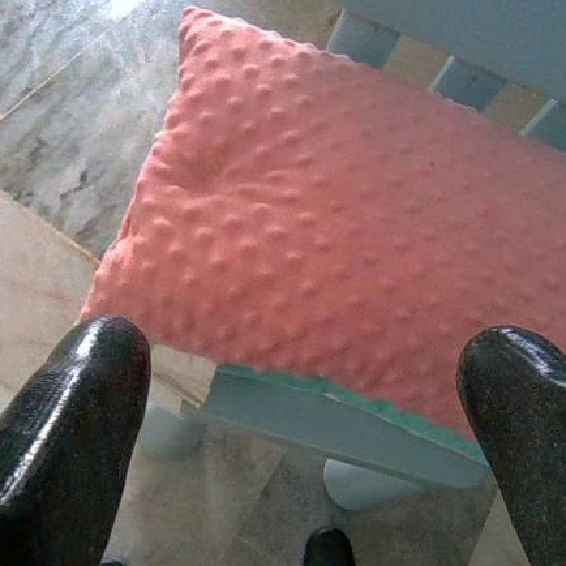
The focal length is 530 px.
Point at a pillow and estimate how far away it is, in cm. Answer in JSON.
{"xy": [333, 222], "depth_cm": 31.7}
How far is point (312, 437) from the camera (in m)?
0.454
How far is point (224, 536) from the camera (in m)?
0.679
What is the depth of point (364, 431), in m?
0.455
